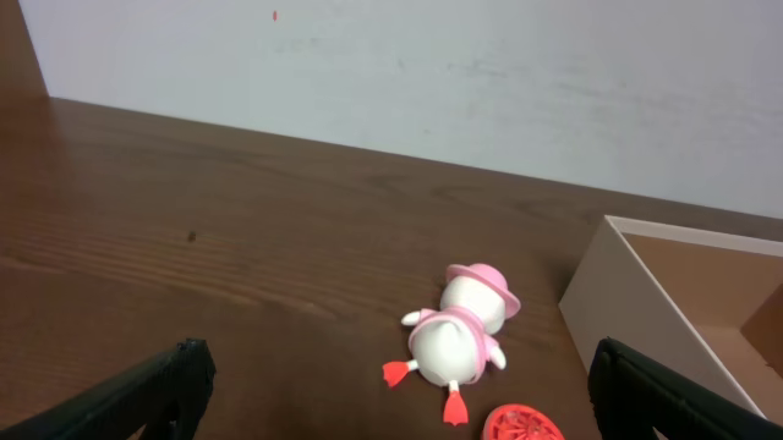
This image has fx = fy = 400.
- To center the small orange wheel seen at (x=518, y=422) on the gripper's axis, what sideways and vertical motion is required? No need to be exact.
- Right: 3 inches; down: 6 inches
- How much does the wrist need to advance for the fingertips to be even with the small orange wheel seen at (x=518, y=422)? No need to be exact.
- 4 inches
